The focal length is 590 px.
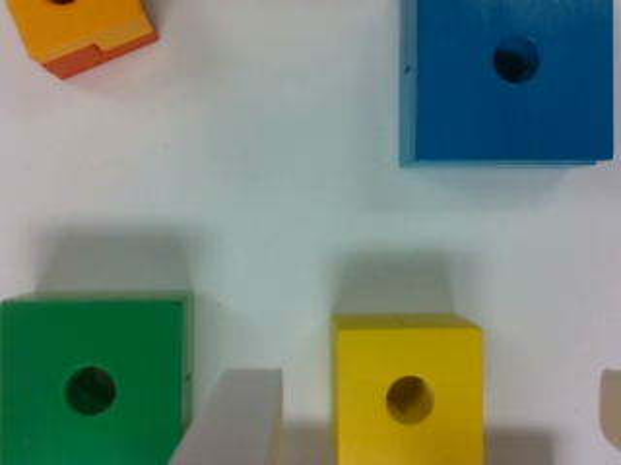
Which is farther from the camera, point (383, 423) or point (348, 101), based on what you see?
point (348, 101)

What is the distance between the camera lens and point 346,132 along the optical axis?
0.23m

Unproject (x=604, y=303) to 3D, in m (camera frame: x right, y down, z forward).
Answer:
(0.112, 0.028, 0.230)

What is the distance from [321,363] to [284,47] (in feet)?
0.39

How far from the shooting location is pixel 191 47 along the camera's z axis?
8.73 inches

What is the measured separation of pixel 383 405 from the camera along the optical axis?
0.20 metres

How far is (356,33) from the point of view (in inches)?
8.85

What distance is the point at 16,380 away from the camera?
191 millimetres

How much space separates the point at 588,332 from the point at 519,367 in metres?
0.03

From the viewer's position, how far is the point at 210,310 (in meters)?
0.22

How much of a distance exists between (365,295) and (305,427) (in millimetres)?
54

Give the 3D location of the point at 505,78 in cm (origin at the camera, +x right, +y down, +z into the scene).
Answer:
(7.1, -5.6, 22.0)

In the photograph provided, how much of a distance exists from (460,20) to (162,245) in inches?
5.16

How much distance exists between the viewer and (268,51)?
8.78 inches

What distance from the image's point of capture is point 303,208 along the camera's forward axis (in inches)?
8.82

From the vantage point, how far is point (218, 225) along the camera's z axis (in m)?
0.22

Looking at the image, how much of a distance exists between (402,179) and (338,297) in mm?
51

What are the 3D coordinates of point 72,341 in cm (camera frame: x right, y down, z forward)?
(-7.7, 3.5, 19.2)

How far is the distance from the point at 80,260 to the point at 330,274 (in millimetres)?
92

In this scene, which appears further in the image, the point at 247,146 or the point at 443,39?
the point at 247,146

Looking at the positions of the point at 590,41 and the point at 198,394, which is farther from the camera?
the point at 198,394
